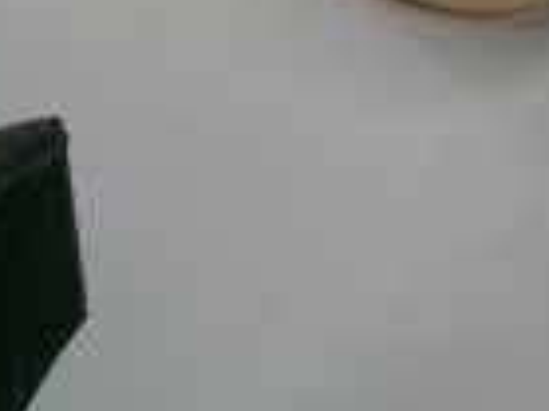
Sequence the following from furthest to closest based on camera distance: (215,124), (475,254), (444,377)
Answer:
(215,124)
(475,254)
(444,377)

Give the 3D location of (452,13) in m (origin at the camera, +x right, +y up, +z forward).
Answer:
(0.067, 0.072, 0.314)

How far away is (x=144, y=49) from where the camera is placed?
278 mm

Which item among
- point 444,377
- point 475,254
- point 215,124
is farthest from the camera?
point 215,124

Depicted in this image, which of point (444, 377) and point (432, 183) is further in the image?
point (432, 183)

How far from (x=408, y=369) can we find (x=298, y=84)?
0.355ft

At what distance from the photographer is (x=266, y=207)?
234 millimetres

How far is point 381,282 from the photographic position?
21.8cm

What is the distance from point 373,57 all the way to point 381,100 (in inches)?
0.92

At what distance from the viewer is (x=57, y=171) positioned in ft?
0.305

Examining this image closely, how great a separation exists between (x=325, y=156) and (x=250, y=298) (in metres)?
0.057

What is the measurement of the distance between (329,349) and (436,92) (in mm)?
110

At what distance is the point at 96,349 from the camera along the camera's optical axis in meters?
0.198

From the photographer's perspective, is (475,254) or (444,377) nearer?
(444,377)

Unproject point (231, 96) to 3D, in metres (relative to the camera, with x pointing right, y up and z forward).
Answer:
(-0.012, 0.033, 0.266)

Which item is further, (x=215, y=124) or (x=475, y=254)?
(x=215, y=124)

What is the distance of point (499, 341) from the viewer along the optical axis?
209 mm

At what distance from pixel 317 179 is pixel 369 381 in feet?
0.218

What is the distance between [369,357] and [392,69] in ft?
0.383

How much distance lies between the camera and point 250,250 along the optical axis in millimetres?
223

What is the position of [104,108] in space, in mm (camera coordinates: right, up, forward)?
(-48, 28, 256)

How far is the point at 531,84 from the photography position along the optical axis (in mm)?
287

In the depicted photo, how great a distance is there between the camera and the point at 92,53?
275 millimetres
